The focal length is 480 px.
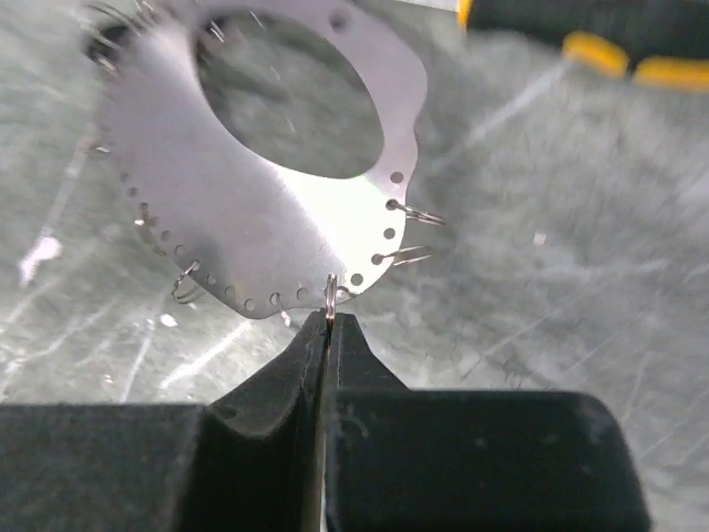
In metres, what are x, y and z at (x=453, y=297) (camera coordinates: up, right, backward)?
(-0.013, 0.041, -0.199)

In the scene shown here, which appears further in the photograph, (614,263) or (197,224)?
(197,224)

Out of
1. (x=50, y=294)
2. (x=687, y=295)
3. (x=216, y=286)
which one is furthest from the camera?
(x=50, y=294)

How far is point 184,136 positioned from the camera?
21.9cm

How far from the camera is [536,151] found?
0.626 ft

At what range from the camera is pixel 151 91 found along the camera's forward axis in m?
0.222

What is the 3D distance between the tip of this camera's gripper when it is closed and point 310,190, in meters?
0.077

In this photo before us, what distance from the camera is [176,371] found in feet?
0.757

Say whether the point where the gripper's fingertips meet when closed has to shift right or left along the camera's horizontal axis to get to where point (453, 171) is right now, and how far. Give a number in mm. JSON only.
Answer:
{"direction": "right", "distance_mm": 47}

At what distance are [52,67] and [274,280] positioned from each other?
167mm

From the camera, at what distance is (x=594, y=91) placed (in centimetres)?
18.5

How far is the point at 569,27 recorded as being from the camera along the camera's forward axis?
170mm

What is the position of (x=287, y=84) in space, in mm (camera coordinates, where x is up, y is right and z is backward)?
(81, -30, -215)

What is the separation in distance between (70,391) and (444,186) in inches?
8.41

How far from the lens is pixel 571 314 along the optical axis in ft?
0.620

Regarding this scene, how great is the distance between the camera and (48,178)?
247 millimetres

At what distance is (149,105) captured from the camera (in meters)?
0.222

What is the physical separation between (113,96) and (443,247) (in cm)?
17.0

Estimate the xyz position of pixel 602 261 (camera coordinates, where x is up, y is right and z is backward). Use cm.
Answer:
(0.2, 9.6, -18.6)

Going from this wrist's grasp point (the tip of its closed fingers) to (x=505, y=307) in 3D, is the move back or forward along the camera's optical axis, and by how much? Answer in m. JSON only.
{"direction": "forward", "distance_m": 0.045}

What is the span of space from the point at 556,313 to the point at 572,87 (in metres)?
0.089

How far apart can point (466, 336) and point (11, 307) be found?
0.776 feet

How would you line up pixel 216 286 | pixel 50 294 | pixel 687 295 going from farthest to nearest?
1. pixel 50 294
2. pixel 216 286
3. pixel 687 295

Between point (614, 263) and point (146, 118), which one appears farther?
point (146, 118)

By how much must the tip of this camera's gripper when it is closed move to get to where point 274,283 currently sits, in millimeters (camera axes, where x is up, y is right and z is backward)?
(11, -28, -58)

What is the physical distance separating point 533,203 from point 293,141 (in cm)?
10.6

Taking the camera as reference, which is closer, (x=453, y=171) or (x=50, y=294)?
(x=453, y=171)
